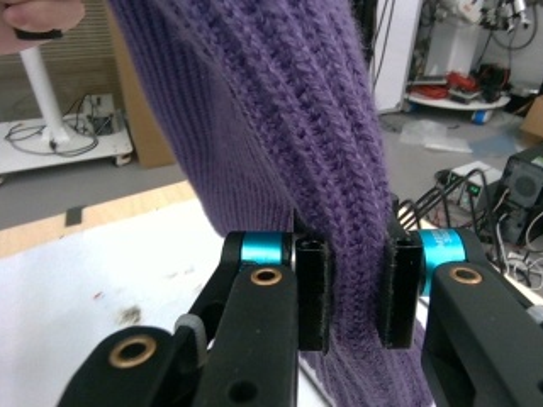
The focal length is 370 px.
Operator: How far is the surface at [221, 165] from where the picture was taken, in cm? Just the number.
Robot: 14.6
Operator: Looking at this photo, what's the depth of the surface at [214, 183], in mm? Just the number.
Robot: 164
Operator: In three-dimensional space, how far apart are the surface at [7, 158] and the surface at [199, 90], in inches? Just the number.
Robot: 84.2
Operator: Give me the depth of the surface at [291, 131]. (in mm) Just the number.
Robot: 77
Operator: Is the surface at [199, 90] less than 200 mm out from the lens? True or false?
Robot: True
